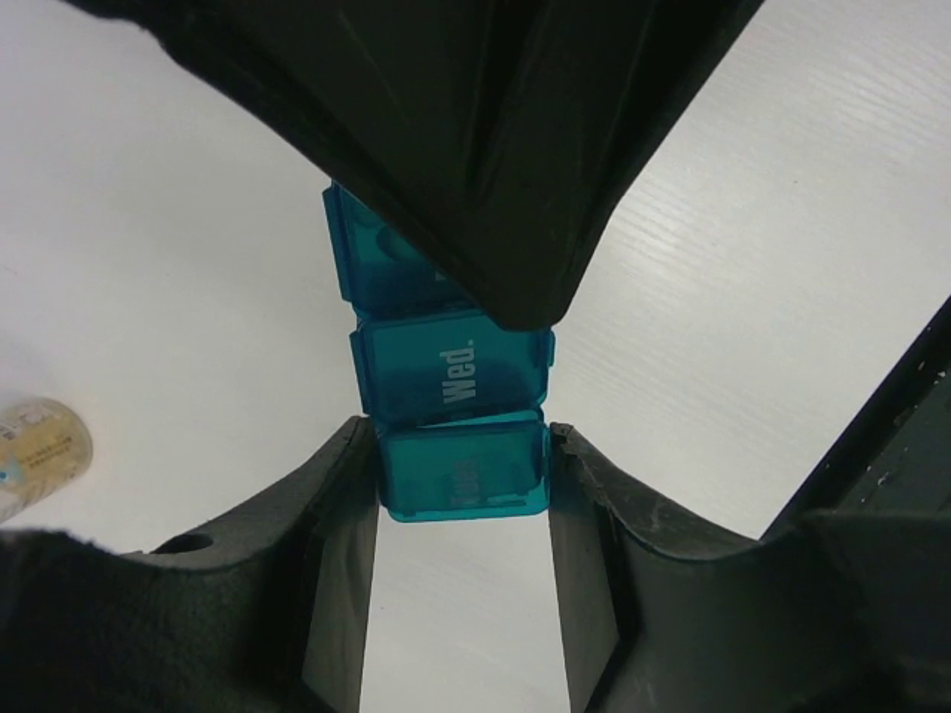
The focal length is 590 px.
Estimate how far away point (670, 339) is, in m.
0.266
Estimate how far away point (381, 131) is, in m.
0.067
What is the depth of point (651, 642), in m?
0.062
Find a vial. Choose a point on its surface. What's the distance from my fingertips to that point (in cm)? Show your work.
Where the fingertips would meet: pixel (463, 431), depth ≈ 14.9 cm
Vial: pixel (45, 438), depth ≈ 29.8 cm
Forward = object depth - fingertip depth = 29.8 - 14.9 = 14.9 cm
Right of the fingertips ≈ -22.0 cm
Down from the fingertips ≈ 2.3 cm
Straight-line distance = sqrt(forward^2 + right^2 + down^2) = sqrt(14.9^2 + (-22.0)^2 + 2.3^2) = 26.7 cm
